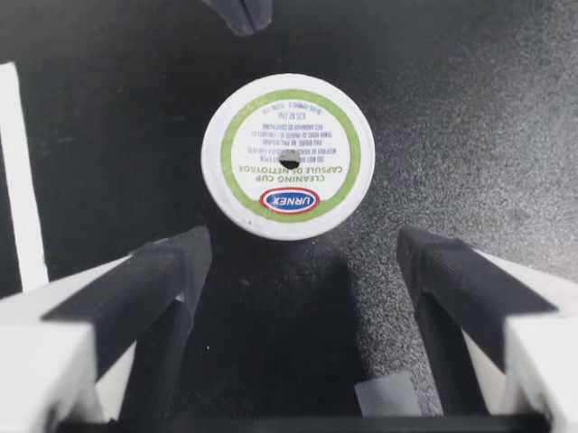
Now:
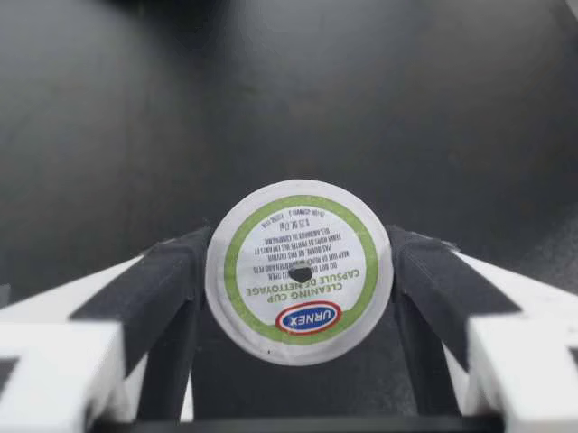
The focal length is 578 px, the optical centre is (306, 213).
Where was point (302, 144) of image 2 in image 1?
out of view
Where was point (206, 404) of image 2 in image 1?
[61, 229]
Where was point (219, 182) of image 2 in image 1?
out of view
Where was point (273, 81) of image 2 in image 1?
out of view
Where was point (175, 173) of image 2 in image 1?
out of view
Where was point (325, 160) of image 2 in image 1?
out of view
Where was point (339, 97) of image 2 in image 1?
out of view
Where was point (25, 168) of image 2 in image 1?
out of view
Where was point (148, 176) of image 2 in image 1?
out of view
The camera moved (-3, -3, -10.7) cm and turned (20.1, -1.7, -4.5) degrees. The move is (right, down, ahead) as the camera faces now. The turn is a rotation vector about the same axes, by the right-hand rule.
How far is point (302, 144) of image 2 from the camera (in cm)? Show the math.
Match in image 1: out of view, so can't triangulate
Depth by eye ≈ 37.5 cm
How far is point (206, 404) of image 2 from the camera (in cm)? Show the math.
Match in image 1: (61, 229)
Lens distortion: small
Corrected for the turn = (61, 229) rotated by (-20.1, 1.7, 4.5) degrees = (56, 420)
Shift in x = 56 − 206 = -150 px
Pixels from centre = 56 − 306 = -250 px
Depth = (focal length × move right − pixels from centre × move ahead) / shift = (578 × (-3) − (-250) × (-10.7)) / (-150) = (-1734 − 2675) / (-150) = -4409 / (-150) = 29.4 cm
